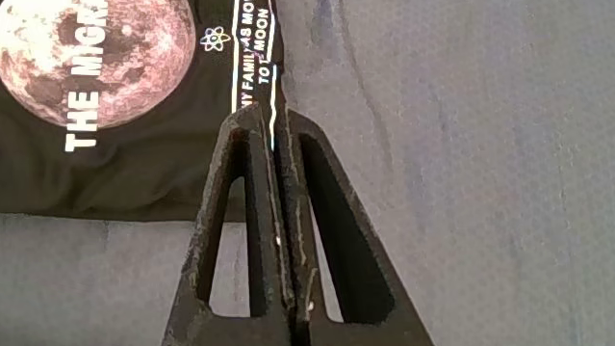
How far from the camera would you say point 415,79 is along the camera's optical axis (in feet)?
1.49

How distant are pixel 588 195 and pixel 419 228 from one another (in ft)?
0.39

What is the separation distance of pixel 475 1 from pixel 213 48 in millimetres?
215

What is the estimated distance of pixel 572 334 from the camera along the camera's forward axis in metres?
0.41

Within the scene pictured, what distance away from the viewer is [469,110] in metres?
0.45

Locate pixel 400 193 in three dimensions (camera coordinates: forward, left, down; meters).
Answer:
(0.415, -0.057, 0.013)

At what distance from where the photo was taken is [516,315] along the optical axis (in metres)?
0.40

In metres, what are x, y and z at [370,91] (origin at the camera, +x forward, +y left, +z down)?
(0.443, -0.041, -0.057)

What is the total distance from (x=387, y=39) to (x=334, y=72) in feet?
0.17

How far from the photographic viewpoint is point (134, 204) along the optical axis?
0.37 metres

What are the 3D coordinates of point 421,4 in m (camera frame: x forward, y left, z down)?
(0.485, -0.084, -0.128)

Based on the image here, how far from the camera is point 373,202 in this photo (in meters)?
0.41

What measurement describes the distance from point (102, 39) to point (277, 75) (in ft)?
0.40

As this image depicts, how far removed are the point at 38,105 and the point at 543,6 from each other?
0.38 metres

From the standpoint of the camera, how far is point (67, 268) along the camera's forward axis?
37.8cm

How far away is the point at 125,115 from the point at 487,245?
24.3cm

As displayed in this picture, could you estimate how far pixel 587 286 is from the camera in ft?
1.36

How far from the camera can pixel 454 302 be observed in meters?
0.40
